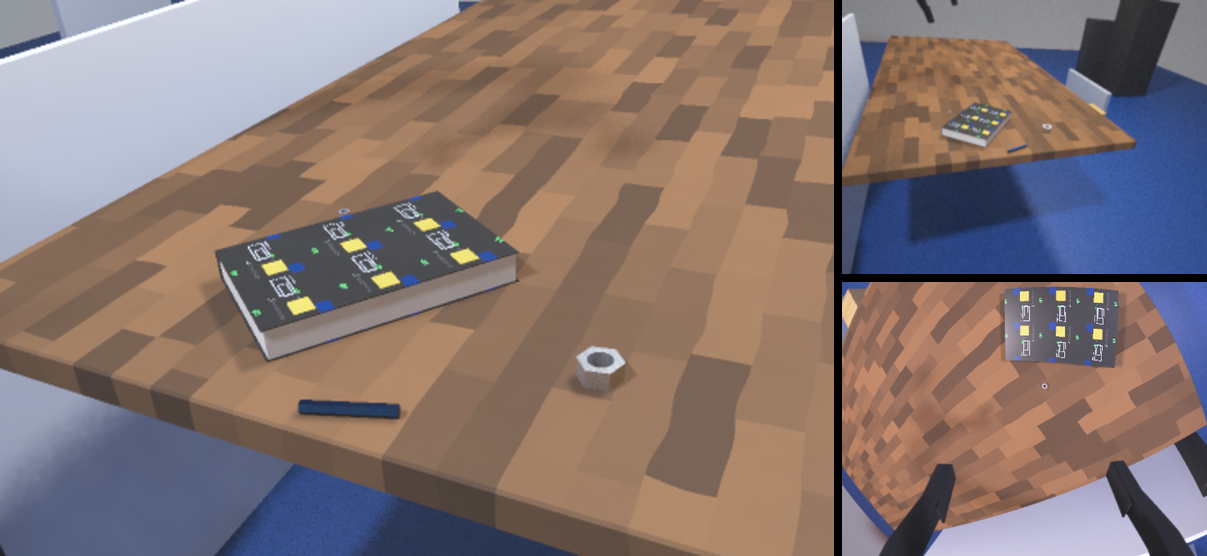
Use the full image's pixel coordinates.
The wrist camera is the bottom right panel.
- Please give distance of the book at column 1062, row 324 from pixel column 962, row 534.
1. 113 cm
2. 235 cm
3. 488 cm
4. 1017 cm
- 1
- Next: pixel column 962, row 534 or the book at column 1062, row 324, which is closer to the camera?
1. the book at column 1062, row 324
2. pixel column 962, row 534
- 1
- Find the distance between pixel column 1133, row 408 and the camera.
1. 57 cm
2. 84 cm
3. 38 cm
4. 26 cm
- 3
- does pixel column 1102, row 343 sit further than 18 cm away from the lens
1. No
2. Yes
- 2
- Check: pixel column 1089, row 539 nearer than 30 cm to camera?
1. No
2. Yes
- 1
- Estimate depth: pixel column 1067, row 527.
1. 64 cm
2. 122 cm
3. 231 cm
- 1
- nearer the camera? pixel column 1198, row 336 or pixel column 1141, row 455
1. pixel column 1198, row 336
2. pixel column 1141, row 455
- 2
